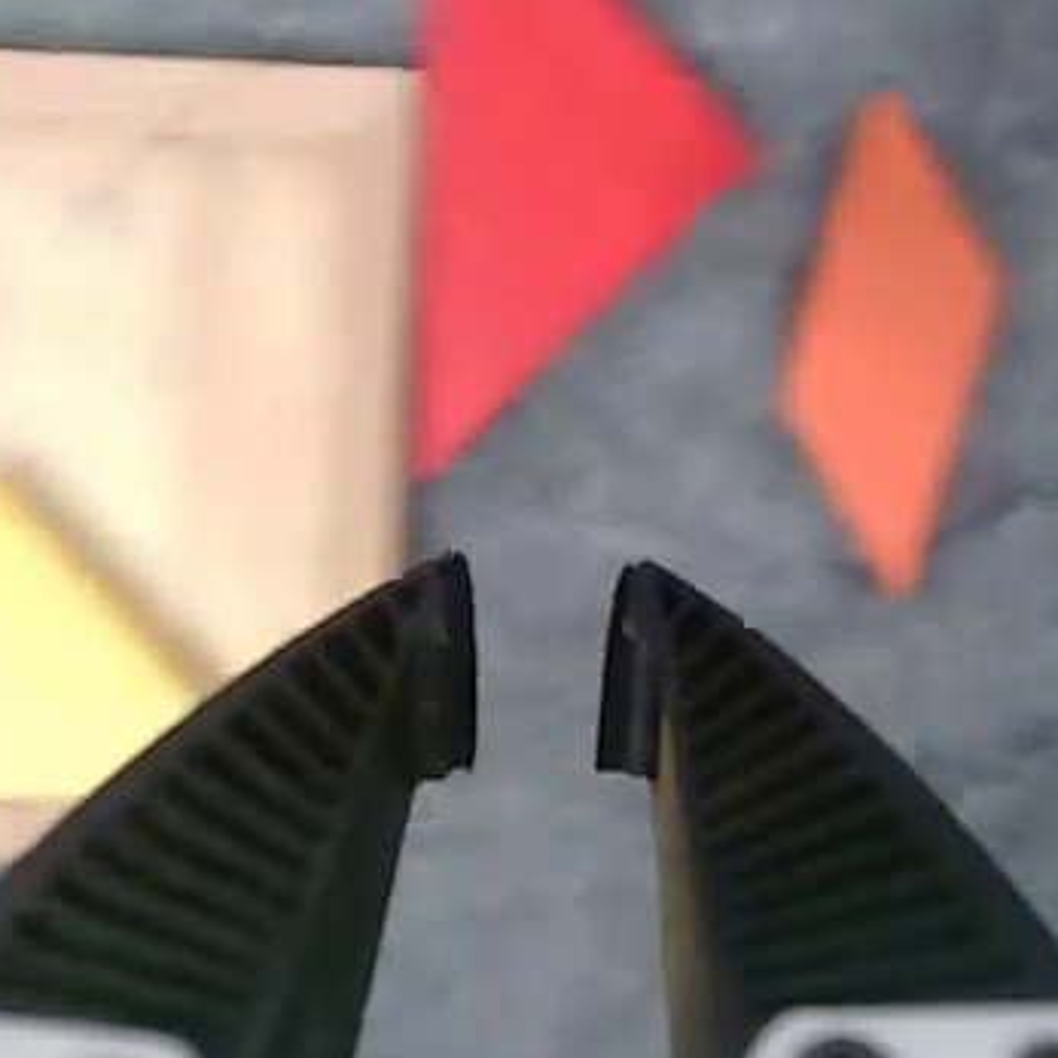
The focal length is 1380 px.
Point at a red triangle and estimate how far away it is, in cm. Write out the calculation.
Location: (580, 141)
Opposite edges: (424, 152), (751, 156)
Apparent size = √((751 − 424)² + (156 − 152)²) = 327 px
Actual size ≈ 5.0 cm
Distance from the camera = focal length × actual size / apparent size = 1380 × 5.0 / 327 = 21.1 cm
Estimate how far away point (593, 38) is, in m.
0.21
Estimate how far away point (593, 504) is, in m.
0.22
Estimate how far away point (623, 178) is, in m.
0.21
